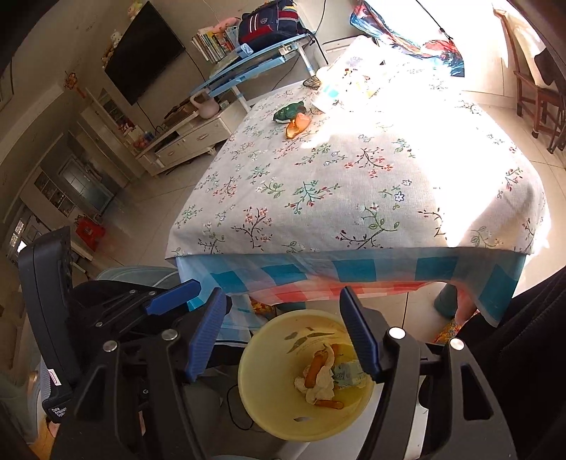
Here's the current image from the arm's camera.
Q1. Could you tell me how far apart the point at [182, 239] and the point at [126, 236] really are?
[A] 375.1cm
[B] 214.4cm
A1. B

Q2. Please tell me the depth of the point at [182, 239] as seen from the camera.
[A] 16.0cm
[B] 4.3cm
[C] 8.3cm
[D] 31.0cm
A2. D

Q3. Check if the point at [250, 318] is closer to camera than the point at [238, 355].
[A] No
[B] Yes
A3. A

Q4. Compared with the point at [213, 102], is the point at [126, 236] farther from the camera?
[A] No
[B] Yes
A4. B

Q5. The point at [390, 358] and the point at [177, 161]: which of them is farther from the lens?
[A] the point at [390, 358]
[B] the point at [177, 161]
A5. B

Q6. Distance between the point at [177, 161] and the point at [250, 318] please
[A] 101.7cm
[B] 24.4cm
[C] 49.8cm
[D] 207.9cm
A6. D

